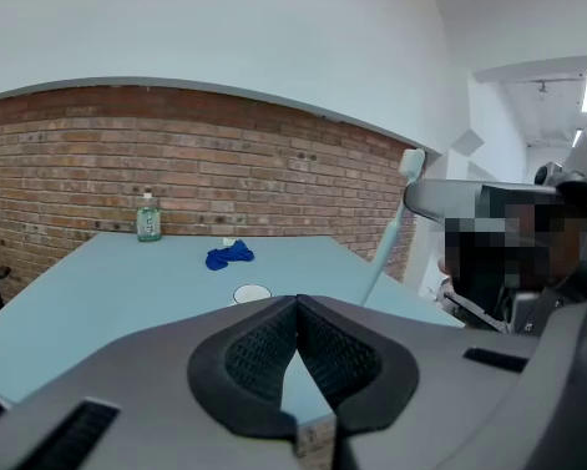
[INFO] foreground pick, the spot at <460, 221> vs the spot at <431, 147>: the spot at <460, 221>
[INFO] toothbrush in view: yes
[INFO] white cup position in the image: <252, 293>
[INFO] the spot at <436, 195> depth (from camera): 0.11 metres
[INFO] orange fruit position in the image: orange fruit not found
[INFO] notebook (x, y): not in frame
